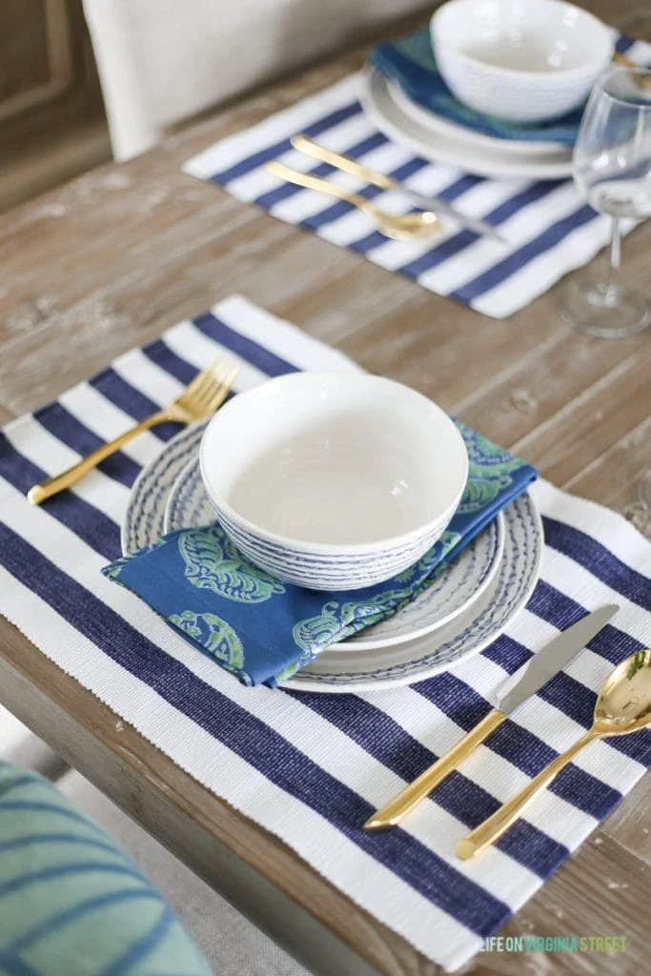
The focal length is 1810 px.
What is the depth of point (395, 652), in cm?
108.6
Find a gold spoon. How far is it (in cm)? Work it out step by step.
Pixel: (376, 214)
Endpoints: (267, 164), (433, 234)
Size in the image = sqrt((433 - 267)^2 + (234 - 164)^2) = 180 px
Real size ≈ 14.9 cm
Depth = focal length * real size / size in the image = 1810 * 14.9 / 180 = 149.8 cm
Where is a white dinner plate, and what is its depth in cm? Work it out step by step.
Pixel: (385, 658)
Endpoints: (125, 515), (502, 628)
Size in the image = sqrt((502 - 125)^2 + (628 - 515)^2) = 394 px
Real size ≈ 24.2 cm
Depth = focal length * real size / size in the image = 1810 * 24.2 / 394 = 111.2 cm
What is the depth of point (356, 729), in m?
1.068
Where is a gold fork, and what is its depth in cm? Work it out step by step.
Pixel: (175, 412)
Endpoints: (28, 499), (238, 371)
Size in the image = sqrt((238 - 28)^2 + (499 - 371)^2) = 246 px
Real size ≈ 17.6 cm
Depth = focal length * real size / size in the image = 1810 * 17.6 / 246 = 129.5 cm
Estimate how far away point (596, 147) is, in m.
1.332
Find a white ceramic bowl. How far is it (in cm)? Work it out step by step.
Pixel: (334, 477)
Endpoints: (201, 471), (464, 482)
Size in the image = sqrt((464 - 201)^2 + (482 - 471)^2) = 263 px
Real size ≈ 16.7 cm
Depth = focal length * real size / size in the image = 1810 * 16.7 / 263 = 114.9 cm
